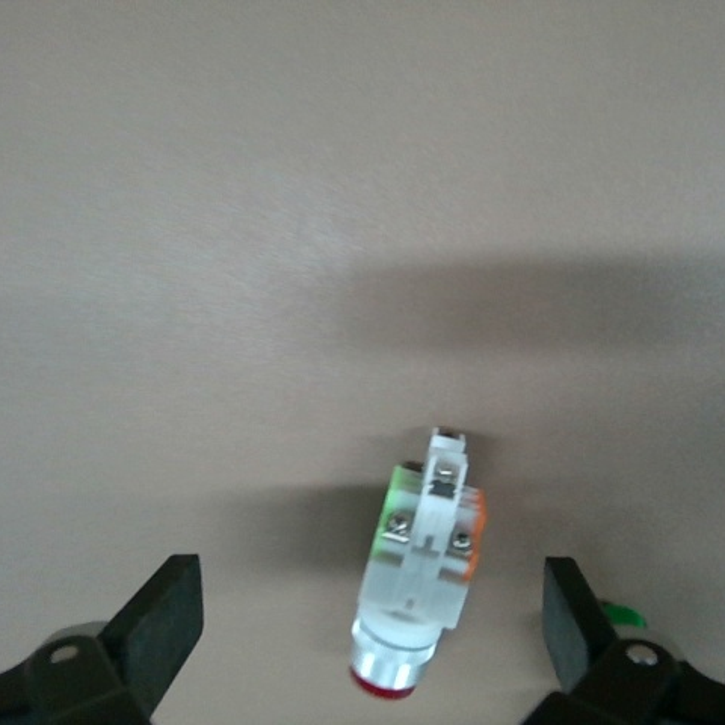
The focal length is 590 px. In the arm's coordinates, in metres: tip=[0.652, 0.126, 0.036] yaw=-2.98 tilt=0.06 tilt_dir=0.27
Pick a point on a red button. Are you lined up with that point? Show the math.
Red button: at (419, 567)
Spot straight below the gripper: (375, 579)
Gap right in the picture ≈ 0.013 m
Gap up in the picture ≈ 0.004 m
Picture right, in the arm's axes = (cos(yaw), sin(yaw)) = (cos(-2.98), sin(-2.98)) = (-0.987, -0.161)
Picture up, in the arm's axes = (-sin(yaw), cos(yaw)) = (0.161, -0.987)
Move = gap right × picture right + gap up × picture up = 0.013 × (-0.987, -0.161) + 0.004 × (0.161, -0.987) = (-0.012, -0.006) m
New position = tip + move = (0.652, 0.126) + (-0.012, -0.006) = (0.640, 0.120) m
Length of the move = √((-0.012)² + (-0.006)²) = 0.013 m
Lined up (within 0.02 m)? 0.013 < 0.02, so yes
